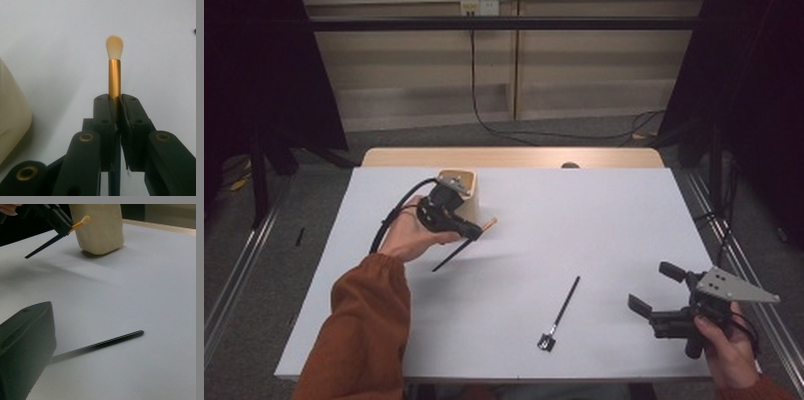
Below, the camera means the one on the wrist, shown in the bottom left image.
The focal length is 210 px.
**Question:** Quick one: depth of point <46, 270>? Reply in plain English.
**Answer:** Point <46, 270> has a depth from the camera of 0.433 m.

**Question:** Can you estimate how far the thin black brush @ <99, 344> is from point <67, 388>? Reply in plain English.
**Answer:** The distance from point <67, 388> to the thin black brush @ <99, 344> is 0.056 m.

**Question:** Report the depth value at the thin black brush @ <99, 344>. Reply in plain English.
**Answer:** By my estimate, the thin black brush @ <99, 344> is 0.239 m from the camera.

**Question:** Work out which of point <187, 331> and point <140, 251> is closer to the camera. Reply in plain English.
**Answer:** Of point <187, 331> and point <140, 251>, the camera is closer to point <187, 331>.

